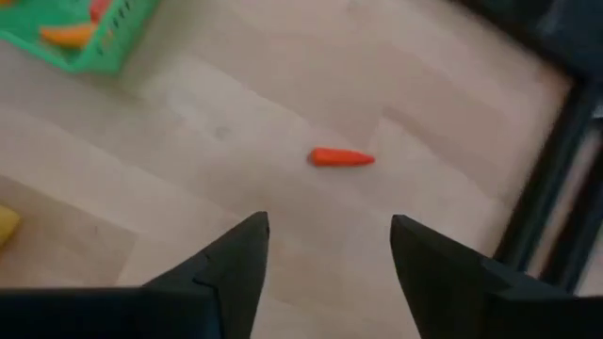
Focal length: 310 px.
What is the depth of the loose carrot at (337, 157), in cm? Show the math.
Actual size ≈ 5.6 cm
Edges: (307, 157), (373, 157)
Size in pixels = 373 - 307 = 66 px
Distance = focal length × actual size / size in pixels = 310 × 5.6 / 66 = 26.3 cm
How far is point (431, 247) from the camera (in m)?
0.079
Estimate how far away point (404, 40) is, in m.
0.270
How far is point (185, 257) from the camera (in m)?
0.237
